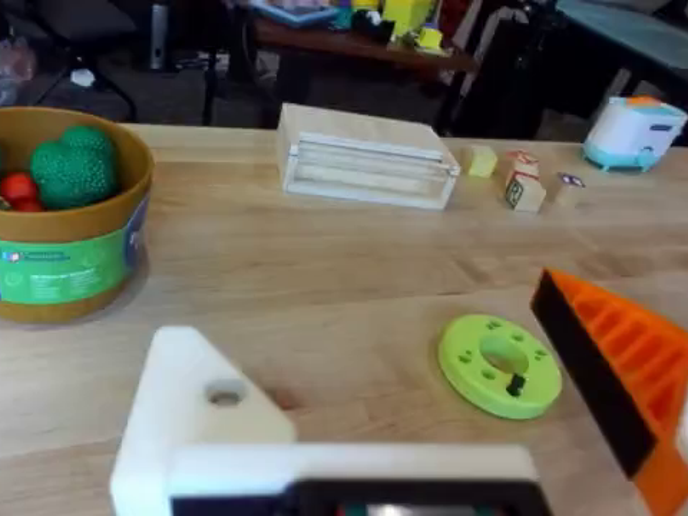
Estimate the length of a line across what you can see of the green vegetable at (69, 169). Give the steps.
Actual size ≈ 5.1 cm
Opposite edges: (36, 181), (112, 155)
Size in the image = √((112 − 36)² + (181 − 155)²) = 80 px
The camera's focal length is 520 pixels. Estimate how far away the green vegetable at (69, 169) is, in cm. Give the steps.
Depth = focal length × actual size ÷ size in the image = 520 × 5.1 ÷ 80 = 33.1 cm
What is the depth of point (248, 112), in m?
2.82
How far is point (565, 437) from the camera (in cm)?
36.3
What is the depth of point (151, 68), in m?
3.07
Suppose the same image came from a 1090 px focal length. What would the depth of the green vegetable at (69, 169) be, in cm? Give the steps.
Depth = focal length × actual size ÷ size in the image = 1090 × 5.1 ÷ 80 = 69.5 cm
